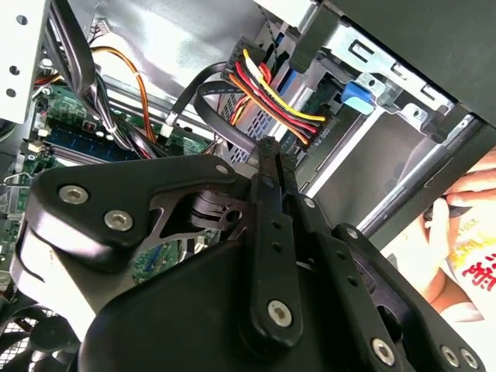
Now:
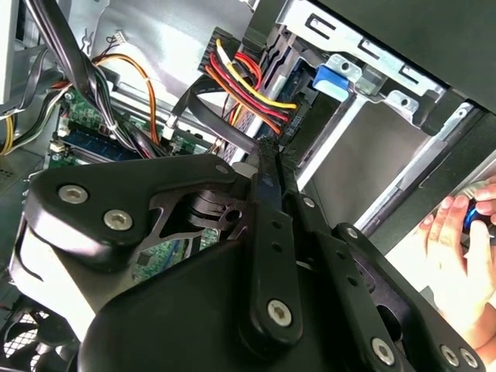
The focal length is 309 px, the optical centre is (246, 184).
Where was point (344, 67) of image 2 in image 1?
[370, 84]
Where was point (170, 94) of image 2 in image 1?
[157, 86]
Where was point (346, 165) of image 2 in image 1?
hidden
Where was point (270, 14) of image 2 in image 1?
[317, 37]
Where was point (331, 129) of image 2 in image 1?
[349, 136]
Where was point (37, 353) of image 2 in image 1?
[32, 361]
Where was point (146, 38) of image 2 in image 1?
[132, 28]
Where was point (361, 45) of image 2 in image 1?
[393, 67]
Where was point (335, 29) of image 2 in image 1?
[373, 53]
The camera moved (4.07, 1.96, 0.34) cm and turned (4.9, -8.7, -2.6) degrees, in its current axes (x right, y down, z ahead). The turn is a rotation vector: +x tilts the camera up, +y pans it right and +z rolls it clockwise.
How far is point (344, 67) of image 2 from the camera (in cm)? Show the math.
Match in image 1: (370, 84)
Lens distortion: small
Corrected for the turn = (370, 84) rotated by (-4.9, 8.7, 2.6) degrees = (429, 113)
Shift in x = 429 - 344 = 85 px
Pixels from centre = 429 - 246 = 183 px
Depth = (focal length * move right - pixels from centre * move ahead) / shift = (309 * 4.07 - 183 * 0.34) / 85 = (1257.63 - 62.22) / 85 = 1195.41 / 85 = 14.1 cm
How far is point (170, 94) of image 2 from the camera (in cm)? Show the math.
Match in image 1: (157, 86)
Lens distortion: small
Corrected for the turn = (157, 86) rotated by (-4.9, 8.7, 2.6) degrees = (211, 114)
Shift in x = 211 - 170 = 41 px
Pixels from centre = 211 - 246 = -35 px
Depth = (focal length * move right - pixels from centre * move ahead) / shift = (309 * 4.07 - (-35) * 0.34) / 41 = (1257.63 - (-11.9)) / 41 = 1269.53 / 41 = 31.0 cm
